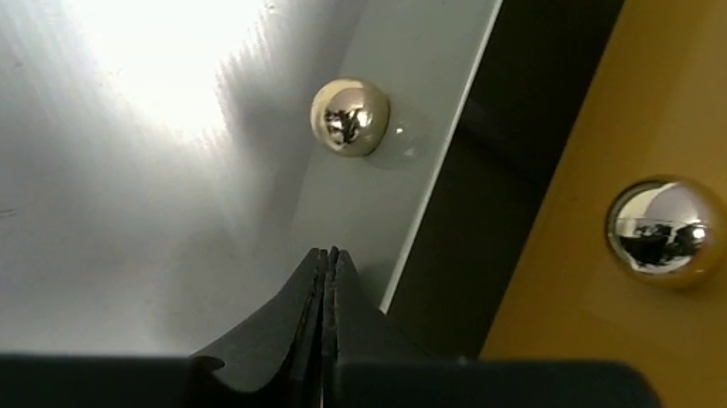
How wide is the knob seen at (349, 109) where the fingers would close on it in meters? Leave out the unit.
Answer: 0.021
